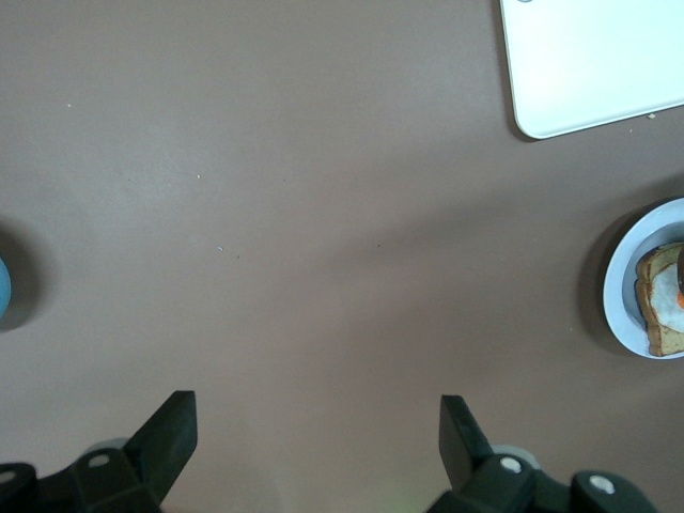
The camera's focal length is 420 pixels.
The distance from the camera to the spot at (634, 192) is 541 mm.
From the viewpoint, the spot at (636, 261) is farther than the spot at (22, 485) by approximately 450 mm.
The estimated depth of the spot at (183, 353) from the camera is 512 mm.
From the viewpoint of this photo, the spot at (436, 217) is 515 mm away.
Seen from the camera, the spot at (450, 393) lies at a depth of 569 mm.
From the lens, the spot at (454, 307) is about 544 mm away.
